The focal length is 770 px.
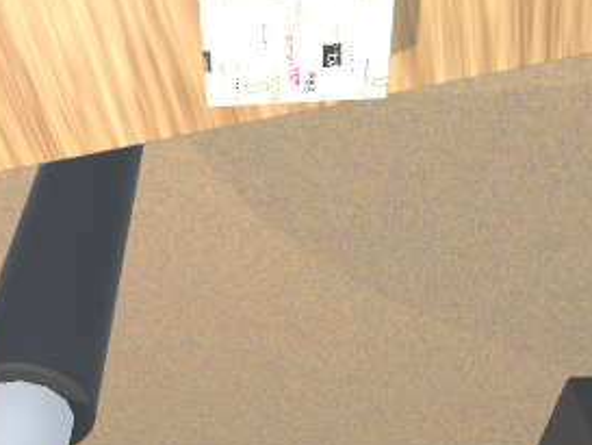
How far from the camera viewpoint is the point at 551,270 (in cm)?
148.5

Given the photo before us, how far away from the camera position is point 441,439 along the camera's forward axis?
1.77 metres

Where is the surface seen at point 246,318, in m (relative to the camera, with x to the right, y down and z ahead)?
(-0.100, 0.189, 1.513)

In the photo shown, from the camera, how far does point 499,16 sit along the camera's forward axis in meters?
0.36

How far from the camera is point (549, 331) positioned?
158.2 centimetres

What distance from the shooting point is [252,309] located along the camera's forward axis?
150.0 centimetres

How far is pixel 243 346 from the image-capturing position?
156.0 cm

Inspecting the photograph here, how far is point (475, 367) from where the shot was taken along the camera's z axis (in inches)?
64.40

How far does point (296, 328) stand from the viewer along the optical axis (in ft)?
5.05

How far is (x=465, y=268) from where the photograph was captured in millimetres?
1469
